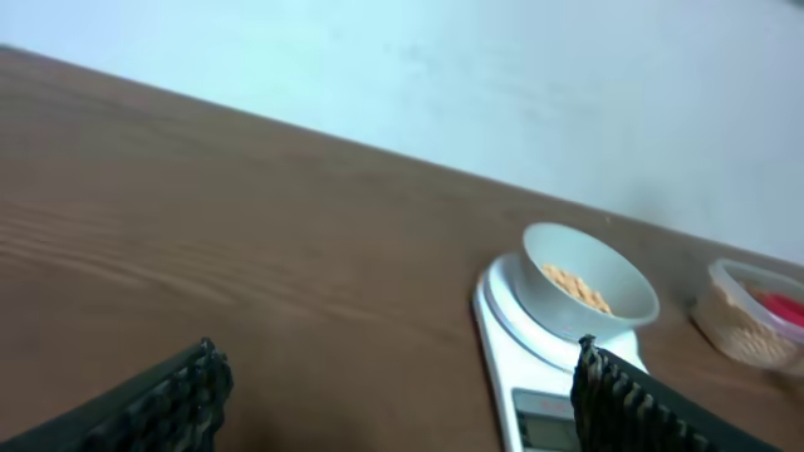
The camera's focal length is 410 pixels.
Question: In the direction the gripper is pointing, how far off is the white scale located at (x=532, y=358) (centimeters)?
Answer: 16.8

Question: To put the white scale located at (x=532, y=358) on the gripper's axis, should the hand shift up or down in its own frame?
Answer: down

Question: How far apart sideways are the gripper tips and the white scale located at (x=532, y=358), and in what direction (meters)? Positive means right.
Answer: 0.098

